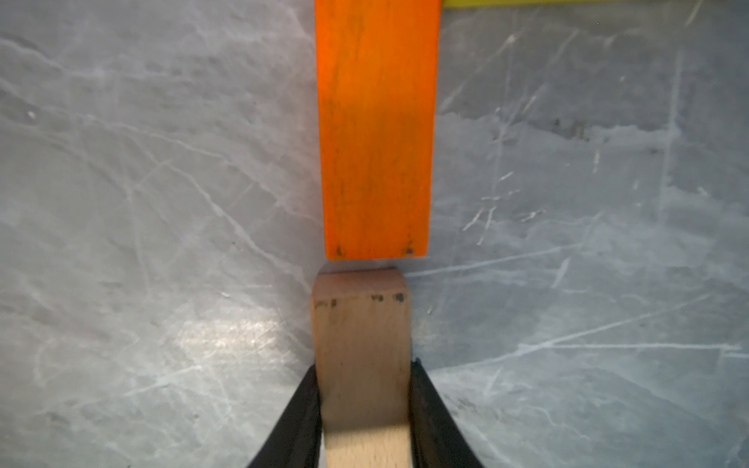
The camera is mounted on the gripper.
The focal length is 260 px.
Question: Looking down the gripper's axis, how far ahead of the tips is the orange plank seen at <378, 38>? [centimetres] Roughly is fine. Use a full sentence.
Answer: Looking down the gripper's axis, the fingertips are behind the orange plank seen at <378, 38> by 1 cm.

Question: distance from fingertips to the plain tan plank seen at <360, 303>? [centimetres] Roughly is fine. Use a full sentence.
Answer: Measured from the fingertips, the plain tan plank seen at <360, 303> is 4 cm away.

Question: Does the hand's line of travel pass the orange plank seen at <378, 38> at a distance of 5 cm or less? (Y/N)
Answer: N.

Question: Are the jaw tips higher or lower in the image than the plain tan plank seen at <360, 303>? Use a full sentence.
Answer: In the image, the jaw tips appear lower than the plain tan plank seen at <360, 303>.

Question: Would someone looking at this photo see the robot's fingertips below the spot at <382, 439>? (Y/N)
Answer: N.

